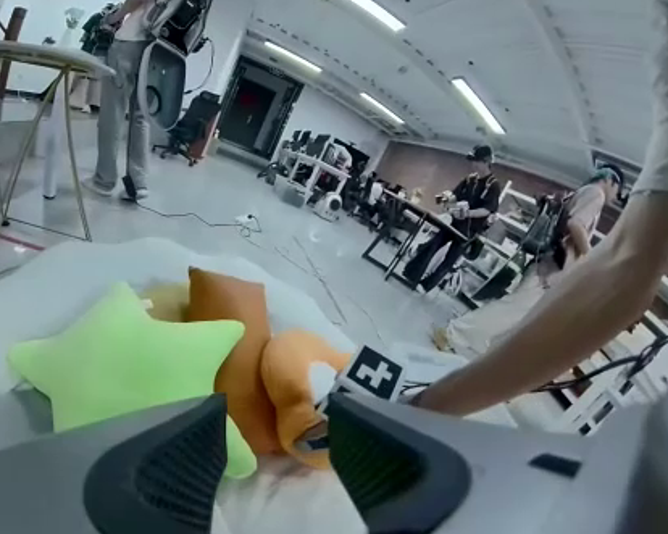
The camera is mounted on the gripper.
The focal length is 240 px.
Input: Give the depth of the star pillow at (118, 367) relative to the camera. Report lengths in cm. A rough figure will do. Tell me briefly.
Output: 20 cm or so.
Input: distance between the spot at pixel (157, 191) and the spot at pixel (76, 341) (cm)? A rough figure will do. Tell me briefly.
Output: Around 179 cm, point to point.
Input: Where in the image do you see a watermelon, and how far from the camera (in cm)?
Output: I can't spot any watermelon.
